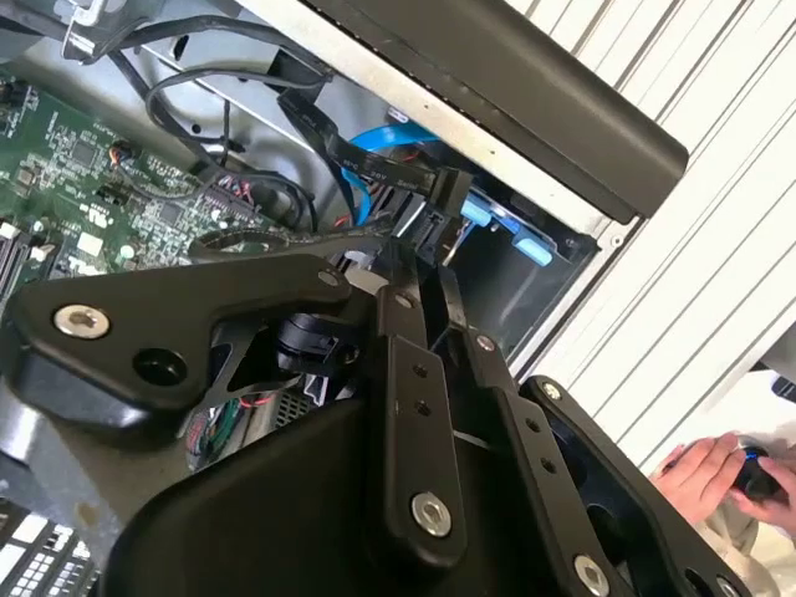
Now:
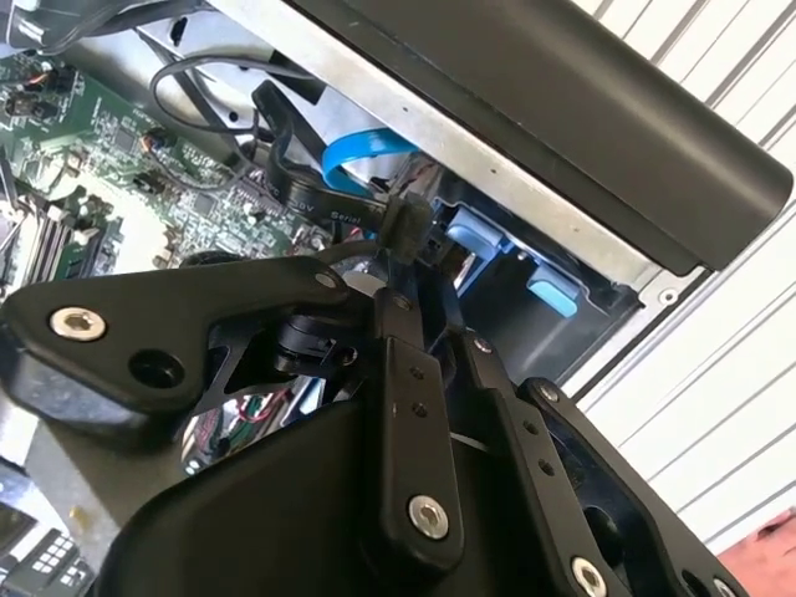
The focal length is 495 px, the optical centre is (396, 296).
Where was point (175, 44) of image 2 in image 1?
[177, 58]
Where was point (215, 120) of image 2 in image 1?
[180, 131]
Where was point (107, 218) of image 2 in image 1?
[64, 233]
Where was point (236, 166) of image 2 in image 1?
[202, 174]
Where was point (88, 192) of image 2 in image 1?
[43, 207]
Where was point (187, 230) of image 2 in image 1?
[152, 240]
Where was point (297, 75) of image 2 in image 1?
[293, 84]
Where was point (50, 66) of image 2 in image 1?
[4, 80]
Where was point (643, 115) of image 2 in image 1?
[593, 108]
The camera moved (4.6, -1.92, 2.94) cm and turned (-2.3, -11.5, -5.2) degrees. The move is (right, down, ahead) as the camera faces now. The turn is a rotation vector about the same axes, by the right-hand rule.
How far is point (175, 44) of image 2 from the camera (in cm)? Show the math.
Match in image 1: (177, 58)
Lens distortion: small
Without the rotation = (177, 58) rotated by (2.3, 11.5, 5.2) degrees = (306, 35)
Disparity in x = 306 − 175 = 131 px
Pixels from centre = 306 − 396 = -90 px
Depth = (focal length × move right − pixels from centre × move ahead) / disparity = (495 × 4.6 − (-90) × 2.94) / 131 = (2277 − (-264.6)) / 131 = 2541.6 / 131 = 19.4 cm
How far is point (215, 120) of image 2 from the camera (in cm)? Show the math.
Match in image 1: (180, 131)
Lens distortion: small
Without the rotation = (180, 131) rotated by (2.3, 11.5, 5.2) degrees = (303, 106)
Disparity in x = 303 − 215 = 88 px
Pixels from centre = 303 − 396 = -93 px
Depth = (focal length × move right − pixels from centre × move ahead) / disparity = (495 × 4.6 − (-93) × 2.94) / 88 = (2277 − (-273.42)) / 88 = 2550.42 / 88 = 29.0 cm
